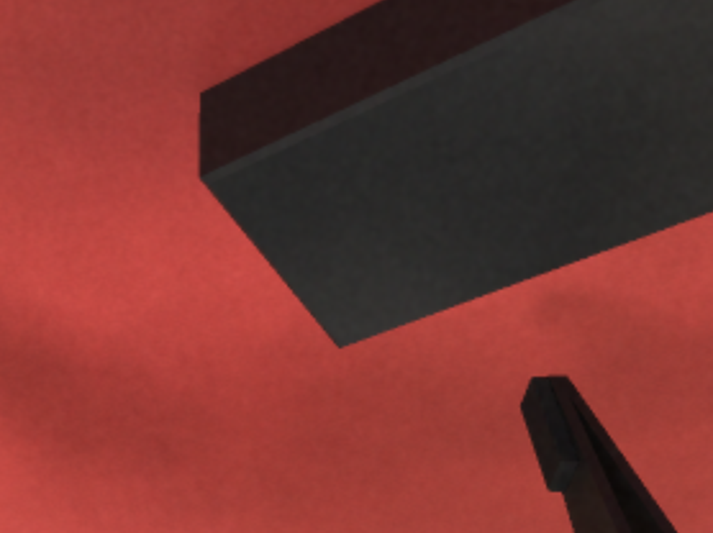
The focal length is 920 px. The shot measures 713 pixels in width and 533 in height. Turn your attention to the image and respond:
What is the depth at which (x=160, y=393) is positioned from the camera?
0.17 metres

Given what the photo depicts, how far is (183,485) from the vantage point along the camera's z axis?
189 millimetres

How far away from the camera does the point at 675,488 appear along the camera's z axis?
8.05 inches

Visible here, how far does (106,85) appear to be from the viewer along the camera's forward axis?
0.12 meters

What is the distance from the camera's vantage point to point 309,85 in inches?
4.30

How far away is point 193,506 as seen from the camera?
19.5cm

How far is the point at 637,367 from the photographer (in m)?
0.17
